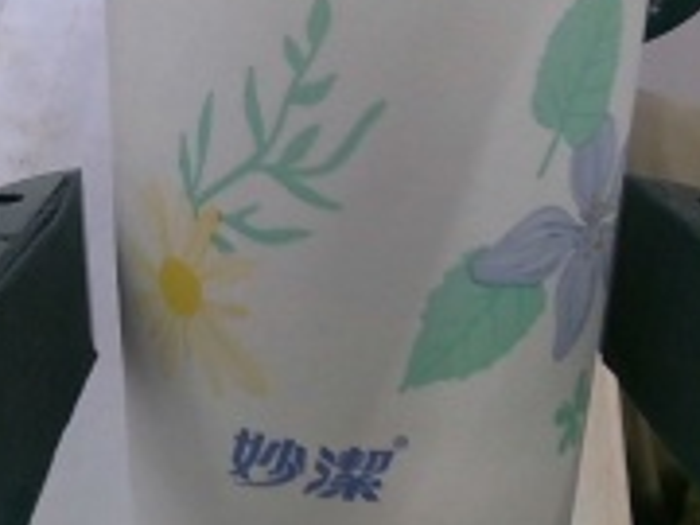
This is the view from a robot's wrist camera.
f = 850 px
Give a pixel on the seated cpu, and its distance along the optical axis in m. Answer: I don't see any seated cpu in this image.
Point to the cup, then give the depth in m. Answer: (344, 145), 0.068 meters
